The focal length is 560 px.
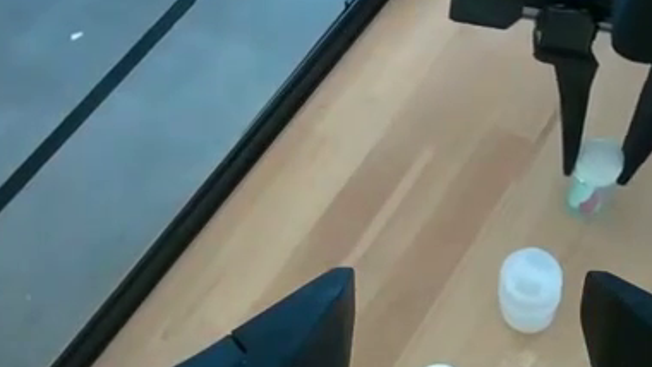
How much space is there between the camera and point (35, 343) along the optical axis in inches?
62.98

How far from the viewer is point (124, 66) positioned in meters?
2.02

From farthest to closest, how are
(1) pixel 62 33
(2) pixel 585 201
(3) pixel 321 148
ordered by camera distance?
(1) pixel 62 33 > (3) pixel 321 148 > (2) pixel 585 201

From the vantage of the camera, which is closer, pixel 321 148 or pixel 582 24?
pixel 582 24

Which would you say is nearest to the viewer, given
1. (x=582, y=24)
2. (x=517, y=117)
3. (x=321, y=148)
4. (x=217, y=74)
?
(x=582, y=24)

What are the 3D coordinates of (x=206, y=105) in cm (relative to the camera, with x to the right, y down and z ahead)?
(-36.2, -24.3, 183.6)

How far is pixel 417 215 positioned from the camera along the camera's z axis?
52.3cm

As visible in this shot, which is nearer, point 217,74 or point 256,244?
point 256,244

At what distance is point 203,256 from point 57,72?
5.823ft

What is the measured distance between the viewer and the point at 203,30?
2.00 metres

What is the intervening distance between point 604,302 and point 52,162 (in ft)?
6.63

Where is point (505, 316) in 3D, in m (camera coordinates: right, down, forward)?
(0.103, 0.077, 0.306)

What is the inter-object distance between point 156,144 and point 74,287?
0.47 metres

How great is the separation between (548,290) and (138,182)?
163.9cm

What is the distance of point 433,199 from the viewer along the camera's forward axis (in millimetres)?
526

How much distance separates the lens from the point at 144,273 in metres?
0.56

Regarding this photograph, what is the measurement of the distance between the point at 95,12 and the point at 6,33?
13.74 inches

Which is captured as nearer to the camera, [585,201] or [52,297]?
[585,201]

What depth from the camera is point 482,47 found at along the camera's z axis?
592 millimetres

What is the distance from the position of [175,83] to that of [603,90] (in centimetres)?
171.2

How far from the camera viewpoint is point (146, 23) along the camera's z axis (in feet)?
6.88

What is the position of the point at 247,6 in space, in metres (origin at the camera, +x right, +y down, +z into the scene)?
(-0.258, -0.612, 2.005)

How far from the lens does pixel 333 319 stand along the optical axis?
85 mm
